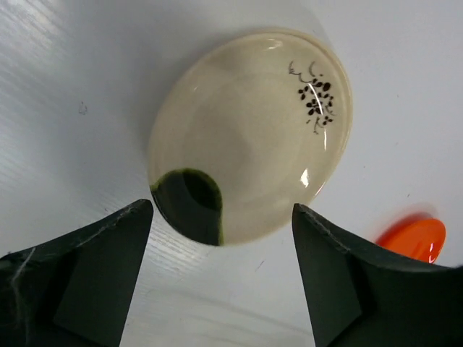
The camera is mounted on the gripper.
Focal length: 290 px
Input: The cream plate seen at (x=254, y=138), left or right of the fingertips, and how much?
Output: right 2.2 cm
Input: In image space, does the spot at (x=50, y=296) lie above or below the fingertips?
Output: below
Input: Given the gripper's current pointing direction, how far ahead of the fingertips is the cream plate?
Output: 7.1 cm
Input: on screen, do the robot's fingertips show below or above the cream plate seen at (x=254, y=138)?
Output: below
